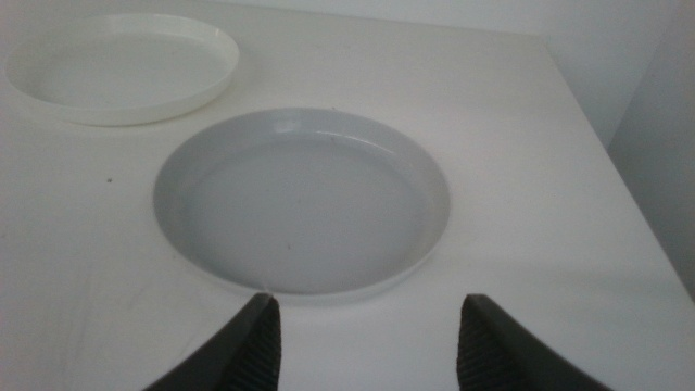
Straight-line range from the fingertips to the pale grey bowl located at (301, 201): 21.7 centimeters.
To aim the arm at the white bowl located at (121, 66), jog it 21.1 centimeters to the left and 2.5 centimeters up.
The gripper's remaining advance to be level with the white bowl located at (121, 66) is 35.3 centimeters.
